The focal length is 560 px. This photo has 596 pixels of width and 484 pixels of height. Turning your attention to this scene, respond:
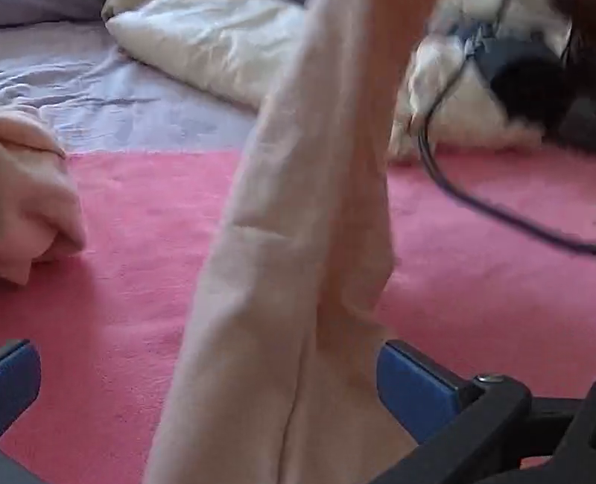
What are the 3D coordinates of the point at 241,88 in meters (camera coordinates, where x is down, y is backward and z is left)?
(-0.155, -0.551, 0.055)

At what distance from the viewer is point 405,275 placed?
33.1cm

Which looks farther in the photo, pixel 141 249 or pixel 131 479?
pixel 141 249

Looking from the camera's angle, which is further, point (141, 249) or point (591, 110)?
point (591, 110)

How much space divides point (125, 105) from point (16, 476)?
496mm

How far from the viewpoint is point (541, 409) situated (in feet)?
0.307

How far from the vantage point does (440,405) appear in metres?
0.108

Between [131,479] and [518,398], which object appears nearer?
[518,398]

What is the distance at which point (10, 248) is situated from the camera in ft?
0.693

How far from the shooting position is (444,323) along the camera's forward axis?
0.292 m

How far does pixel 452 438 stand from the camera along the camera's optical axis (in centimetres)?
8.2

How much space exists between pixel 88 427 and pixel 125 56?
569mm

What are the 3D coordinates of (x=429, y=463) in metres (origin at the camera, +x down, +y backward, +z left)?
(0.032, -0.075, -0.020)

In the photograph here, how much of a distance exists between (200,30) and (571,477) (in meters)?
0.620

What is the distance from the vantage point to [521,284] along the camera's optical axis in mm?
342

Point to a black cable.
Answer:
(581,245)

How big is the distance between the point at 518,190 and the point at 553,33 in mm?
320

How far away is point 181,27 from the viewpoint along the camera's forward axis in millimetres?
608
